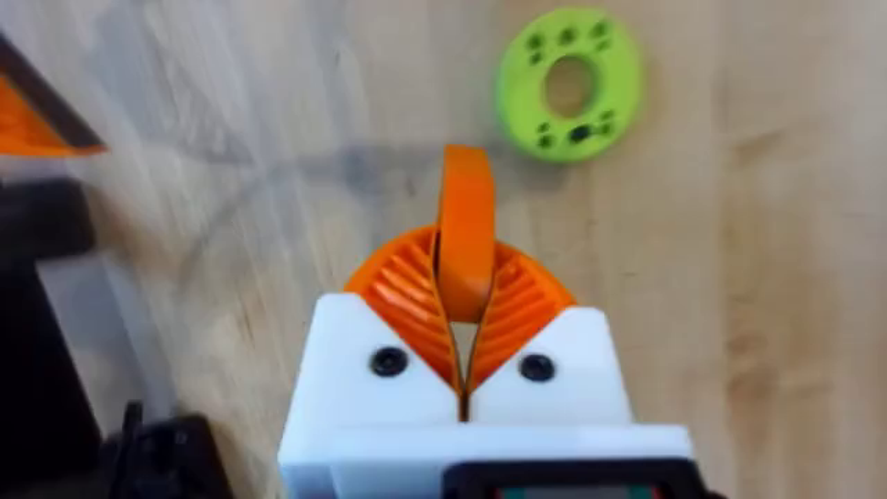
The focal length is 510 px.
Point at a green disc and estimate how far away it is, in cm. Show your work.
Location: (580, 33)
Edge pixels: (496, 85), (642, 85)
Size in the image = 642 - 496 = 146 px
True size: about 9.0 cm
Distance from the camera = focal length * true size / size in the image = 510 * 9.0 / 146 = 31.4 cm
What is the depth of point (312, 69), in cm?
30.7
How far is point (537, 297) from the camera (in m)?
0.168
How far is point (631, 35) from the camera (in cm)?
32.1
